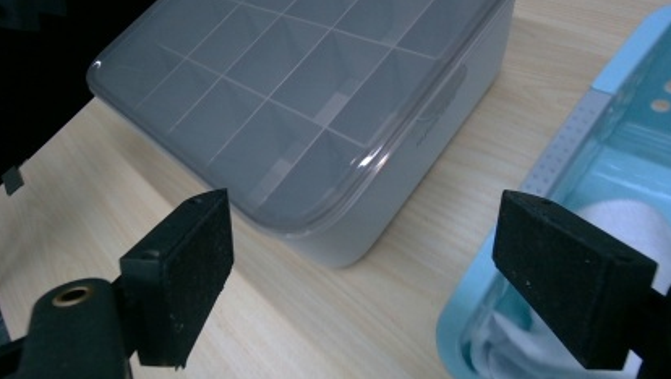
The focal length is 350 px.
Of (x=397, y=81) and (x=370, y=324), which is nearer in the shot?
(x=397, y=81)

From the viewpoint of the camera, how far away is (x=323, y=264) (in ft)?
0.752

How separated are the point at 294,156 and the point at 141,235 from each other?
20.6 centimetres

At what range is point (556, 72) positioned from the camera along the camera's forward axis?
270 millimetres

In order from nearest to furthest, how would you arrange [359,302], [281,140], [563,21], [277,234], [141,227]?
[277,234] → [281,140] → [359,302] → [563,21] → [141,227]

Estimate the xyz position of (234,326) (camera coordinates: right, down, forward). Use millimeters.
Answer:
(-74, 100, 255)

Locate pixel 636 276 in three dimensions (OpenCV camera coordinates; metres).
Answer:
(0.053, 0.015, 0.063)

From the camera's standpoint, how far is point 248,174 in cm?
20.7

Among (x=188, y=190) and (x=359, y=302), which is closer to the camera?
(x=359, y=302)

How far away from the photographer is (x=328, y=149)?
0.643 feet

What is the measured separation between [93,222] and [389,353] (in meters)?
0.316

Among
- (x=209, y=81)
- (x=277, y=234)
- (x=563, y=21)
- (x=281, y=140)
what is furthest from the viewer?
(x=563, y=21)

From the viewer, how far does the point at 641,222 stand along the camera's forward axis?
0.154 meters

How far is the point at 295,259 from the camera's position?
26.5 centimetres

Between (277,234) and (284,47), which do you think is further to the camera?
(284,47)

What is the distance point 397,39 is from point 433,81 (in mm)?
43

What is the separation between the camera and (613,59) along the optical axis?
0.169 m

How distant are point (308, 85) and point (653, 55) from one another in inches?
7.32

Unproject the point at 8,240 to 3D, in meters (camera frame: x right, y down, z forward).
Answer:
(-0.356, 0.056, 0.378)

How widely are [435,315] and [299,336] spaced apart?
91mm

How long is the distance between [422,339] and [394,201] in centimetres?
8.7

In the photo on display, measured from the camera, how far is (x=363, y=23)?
23.4 cm

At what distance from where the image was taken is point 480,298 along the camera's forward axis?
0.462 ft
